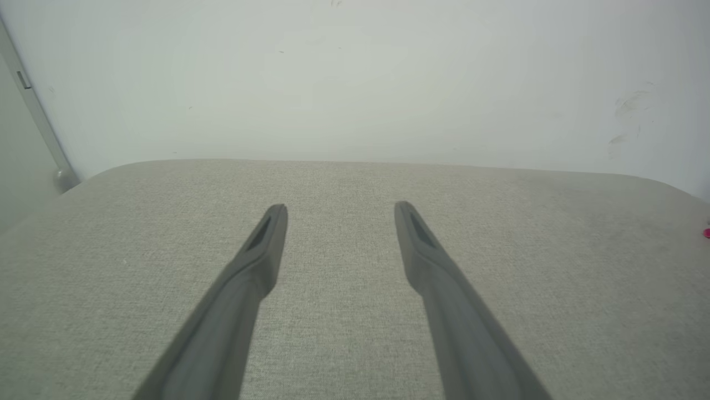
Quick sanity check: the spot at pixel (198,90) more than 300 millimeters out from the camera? Yes
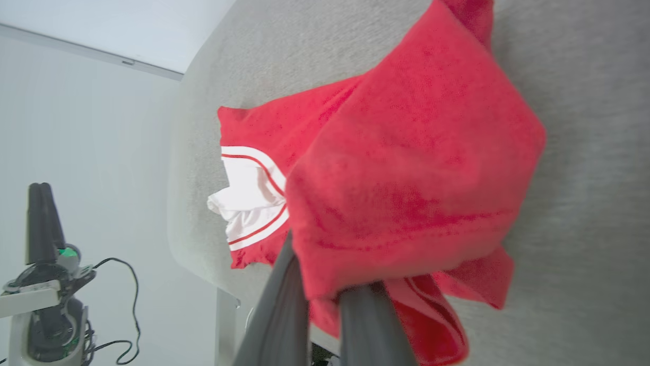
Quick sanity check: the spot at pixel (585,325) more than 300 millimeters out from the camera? No
